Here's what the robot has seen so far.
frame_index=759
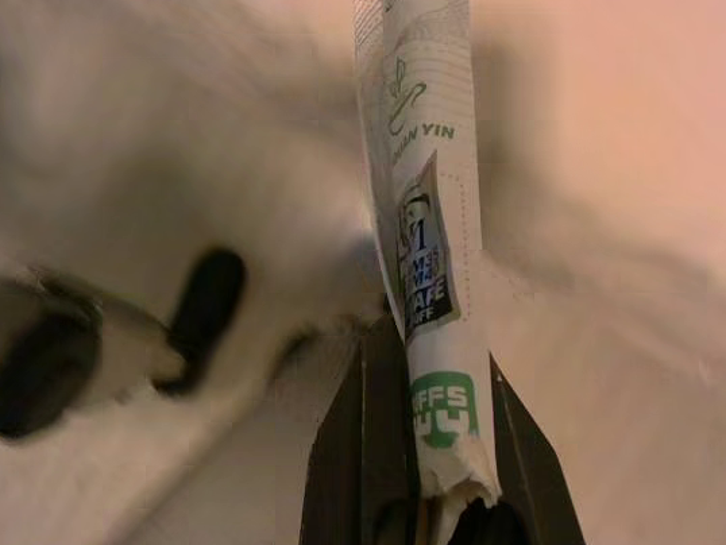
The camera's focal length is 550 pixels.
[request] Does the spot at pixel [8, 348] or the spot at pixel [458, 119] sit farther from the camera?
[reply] It would be the spot at pixel [8, 348].
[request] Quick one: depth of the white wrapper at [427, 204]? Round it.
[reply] It's 8 cm away.
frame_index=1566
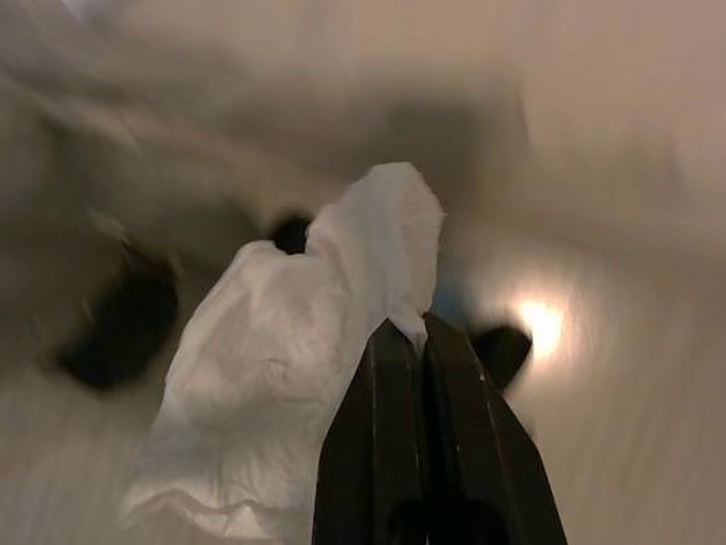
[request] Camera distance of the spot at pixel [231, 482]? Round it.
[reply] Maybe 14 cm.
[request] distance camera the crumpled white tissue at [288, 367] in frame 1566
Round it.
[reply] That's 14 cm.
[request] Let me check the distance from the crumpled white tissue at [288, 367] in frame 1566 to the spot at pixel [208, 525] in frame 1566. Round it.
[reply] It comes to 5 cm.
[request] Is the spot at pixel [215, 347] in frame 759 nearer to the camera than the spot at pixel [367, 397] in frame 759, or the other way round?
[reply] Going with the spot at pixel [367, 397] in frame 759.
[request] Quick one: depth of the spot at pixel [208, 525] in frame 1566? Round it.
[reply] About 14 cm.
